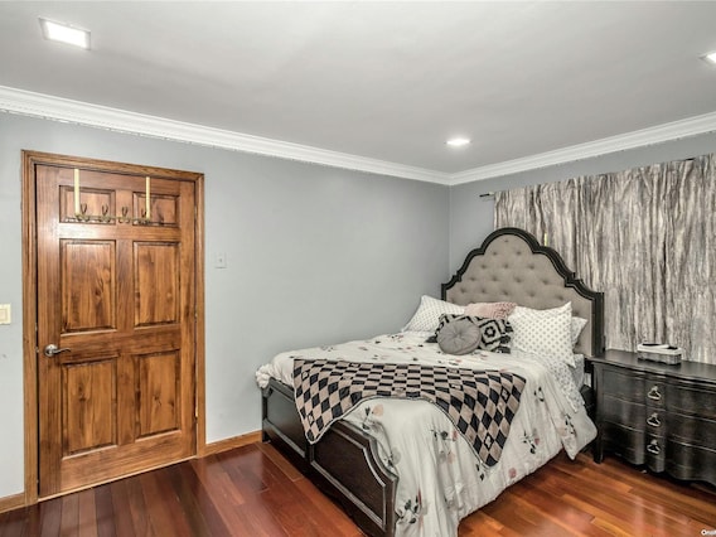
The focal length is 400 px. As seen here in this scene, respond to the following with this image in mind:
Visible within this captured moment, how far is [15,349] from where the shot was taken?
2.34 meters

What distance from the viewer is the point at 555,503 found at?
2480 millimetres

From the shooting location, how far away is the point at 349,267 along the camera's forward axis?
12.7 ft

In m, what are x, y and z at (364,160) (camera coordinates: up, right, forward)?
(1.04, 0.06, 3.87)

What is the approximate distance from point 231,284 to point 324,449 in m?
1.43

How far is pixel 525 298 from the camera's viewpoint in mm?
3861

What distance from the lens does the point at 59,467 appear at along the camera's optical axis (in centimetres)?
248

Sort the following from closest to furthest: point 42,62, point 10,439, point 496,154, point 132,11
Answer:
point 132,11 < point 42,62 < point 10,439 < point 496,154

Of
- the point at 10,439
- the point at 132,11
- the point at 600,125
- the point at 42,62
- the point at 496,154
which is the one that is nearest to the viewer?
the point at 132,11

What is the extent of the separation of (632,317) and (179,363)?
3555mm

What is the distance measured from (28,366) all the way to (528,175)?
4.29 metres

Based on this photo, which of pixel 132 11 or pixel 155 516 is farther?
pixel 155 516

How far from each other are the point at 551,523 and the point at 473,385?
33.2 inches

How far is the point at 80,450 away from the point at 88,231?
4.71 ft

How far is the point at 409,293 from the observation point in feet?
14.2

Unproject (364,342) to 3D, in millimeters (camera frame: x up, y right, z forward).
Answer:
(-661, 58, 3601)

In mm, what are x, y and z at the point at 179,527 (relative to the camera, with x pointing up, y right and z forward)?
(-1441, -994, 2195)

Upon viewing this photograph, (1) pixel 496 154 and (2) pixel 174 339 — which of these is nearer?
(2) pixel 174 339

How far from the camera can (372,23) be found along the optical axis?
66.2 inches

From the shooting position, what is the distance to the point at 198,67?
205 centimetres

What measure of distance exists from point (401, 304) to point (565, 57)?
2740 mm

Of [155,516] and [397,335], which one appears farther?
[397,335]

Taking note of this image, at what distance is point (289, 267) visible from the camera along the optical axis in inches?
136
